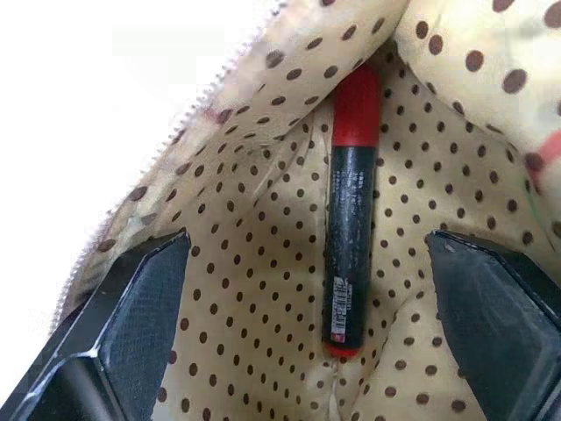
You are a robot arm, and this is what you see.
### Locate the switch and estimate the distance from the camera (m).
I don't see the switch anywhere in the frame.

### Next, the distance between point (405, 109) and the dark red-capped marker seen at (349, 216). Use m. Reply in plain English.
Going straight from point (405, 109) to the dark red-capped marker seen at (349, 216) covers 0.043 m.

